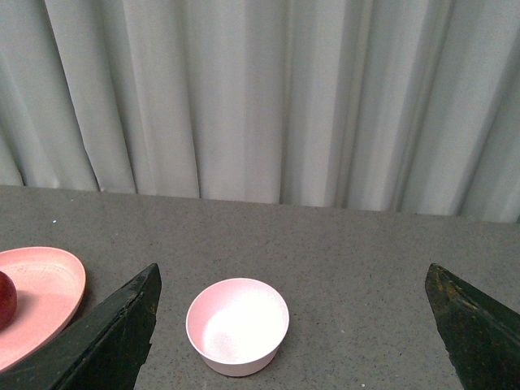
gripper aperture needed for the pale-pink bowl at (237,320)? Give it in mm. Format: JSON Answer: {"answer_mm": 119}
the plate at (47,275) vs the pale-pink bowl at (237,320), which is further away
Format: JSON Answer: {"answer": "plate"}
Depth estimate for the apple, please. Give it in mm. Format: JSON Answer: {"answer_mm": 419}
